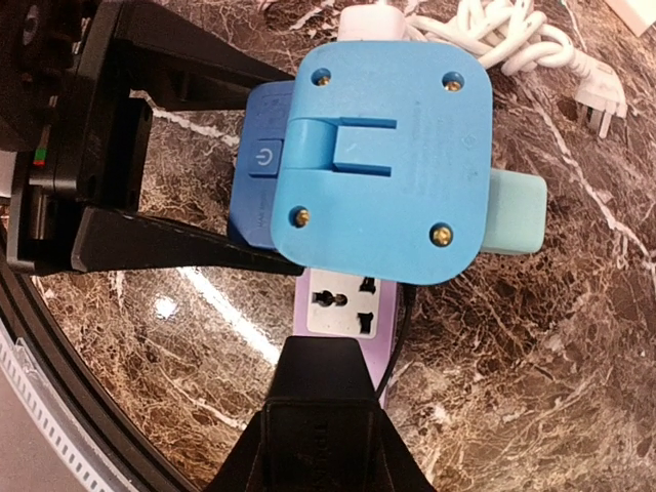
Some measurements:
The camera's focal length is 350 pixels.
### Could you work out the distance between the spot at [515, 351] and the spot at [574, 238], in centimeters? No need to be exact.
8 centimeters

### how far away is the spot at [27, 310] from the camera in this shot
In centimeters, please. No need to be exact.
25 centimeters

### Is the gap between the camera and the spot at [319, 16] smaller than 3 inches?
no

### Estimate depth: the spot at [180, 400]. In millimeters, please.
214 millimeters

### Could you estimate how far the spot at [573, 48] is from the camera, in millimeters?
132 millimeters

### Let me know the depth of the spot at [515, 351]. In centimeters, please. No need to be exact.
18 centimeters

